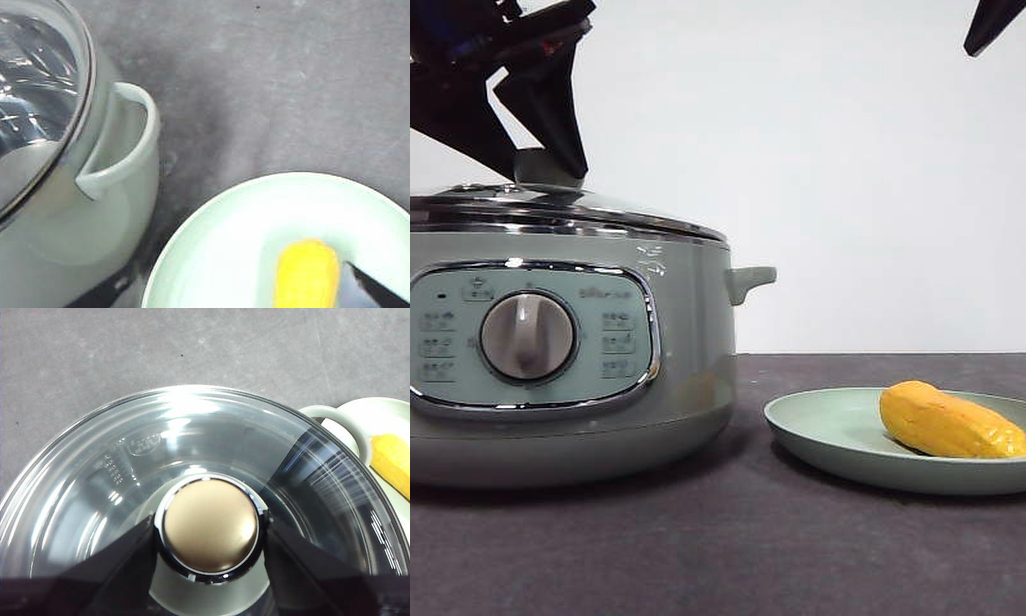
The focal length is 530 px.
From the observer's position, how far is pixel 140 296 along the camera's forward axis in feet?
1.253

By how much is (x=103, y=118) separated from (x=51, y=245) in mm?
78

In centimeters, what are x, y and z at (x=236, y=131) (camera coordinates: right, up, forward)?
(2.6, 1.9, 44.0)

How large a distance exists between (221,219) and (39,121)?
16.7 centimetres

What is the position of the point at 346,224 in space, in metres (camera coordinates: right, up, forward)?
(0.099, -0.049, 0.362)

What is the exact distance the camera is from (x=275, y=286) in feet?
1.065

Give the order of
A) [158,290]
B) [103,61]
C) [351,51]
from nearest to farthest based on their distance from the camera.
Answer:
[103,61], [158,290], [351,51]

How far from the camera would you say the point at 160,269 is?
36.2 cm

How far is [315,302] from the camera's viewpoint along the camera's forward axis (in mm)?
307

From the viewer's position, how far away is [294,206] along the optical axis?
1.234 feet

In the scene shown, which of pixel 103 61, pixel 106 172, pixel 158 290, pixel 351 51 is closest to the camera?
pixel 106 172

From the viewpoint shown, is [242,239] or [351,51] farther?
[351,51]

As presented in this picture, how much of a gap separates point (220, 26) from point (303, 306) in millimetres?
298

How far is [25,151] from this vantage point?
44.3 centimetres

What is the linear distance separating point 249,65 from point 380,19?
122mm

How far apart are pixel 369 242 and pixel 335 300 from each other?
0.046 m

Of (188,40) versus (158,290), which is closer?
(158,290)

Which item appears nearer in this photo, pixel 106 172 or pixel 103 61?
pixel 106 172

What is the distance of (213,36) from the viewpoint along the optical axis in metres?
0.506

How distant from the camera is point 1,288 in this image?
295mm

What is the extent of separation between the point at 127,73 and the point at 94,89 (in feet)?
0.654

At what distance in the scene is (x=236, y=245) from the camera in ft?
1.237

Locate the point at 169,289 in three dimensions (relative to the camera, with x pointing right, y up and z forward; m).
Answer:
(-0.025, -0.094, 0.363)
